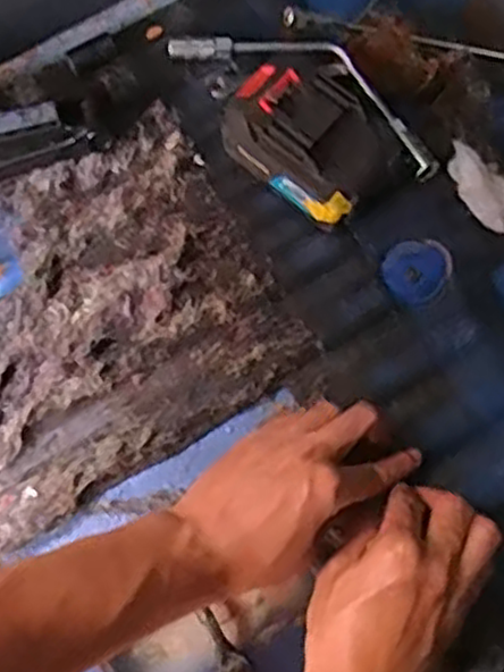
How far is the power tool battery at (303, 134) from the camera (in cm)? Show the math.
Edges: (250, 74), (370, 193)
Actual size parallel to the image plane ≈ 12.2 cm
Size in the image = √((370 - 250)² + (193 - 74)²) = 169 px
Focal length ≈ 790 px
Depth = focal length × actual size / size in the image = 790 × 12.2 / 169 = 57.0 cm
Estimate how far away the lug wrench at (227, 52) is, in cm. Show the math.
Edges: (170, 40), (437, 168)
Actual size parallel to the image plane ≈ 23.1 cm
Size in the image = √((437 - 170)² + (168 - 40)²) = 296 px
Depth = focal length × actual size / size in the image = 790 × 23.1 / 296 = 61.7 cm
